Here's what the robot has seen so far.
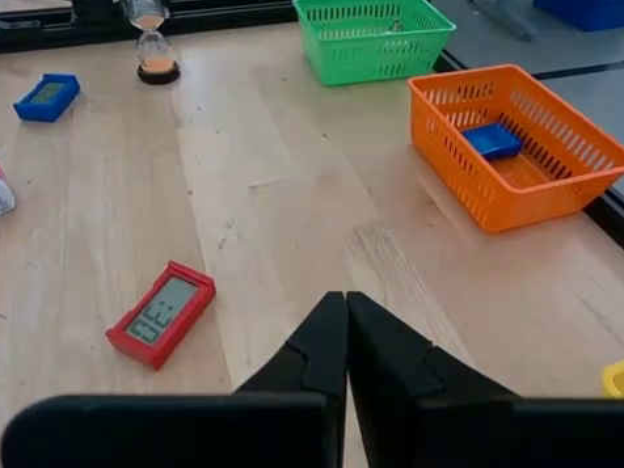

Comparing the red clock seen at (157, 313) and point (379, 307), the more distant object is the red clock seen at (157, 313).
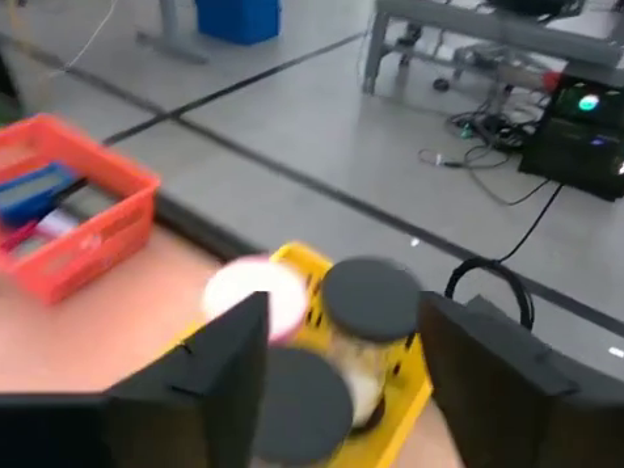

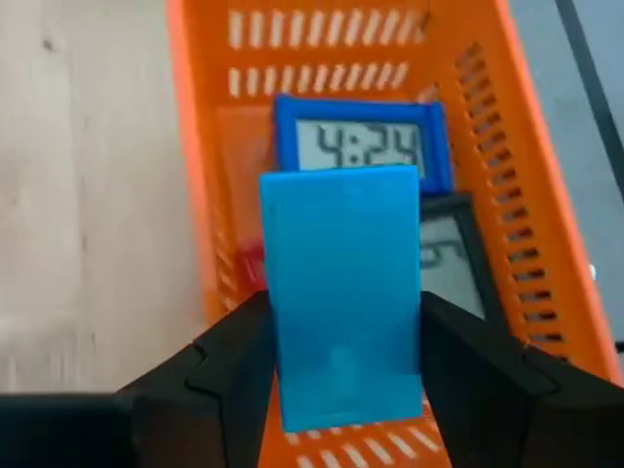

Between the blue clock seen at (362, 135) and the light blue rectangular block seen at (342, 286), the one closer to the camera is the light blue rectangular block.
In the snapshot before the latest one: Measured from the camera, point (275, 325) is 171 mm away.
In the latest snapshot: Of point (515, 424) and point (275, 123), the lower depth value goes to point (515, 424).
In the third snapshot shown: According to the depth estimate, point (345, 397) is 99 mm from the camera.
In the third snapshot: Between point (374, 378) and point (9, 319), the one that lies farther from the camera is point (9, 319).
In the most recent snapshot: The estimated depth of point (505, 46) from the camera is 144 mm.
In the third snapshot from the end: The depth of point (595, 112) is 1905 mm.
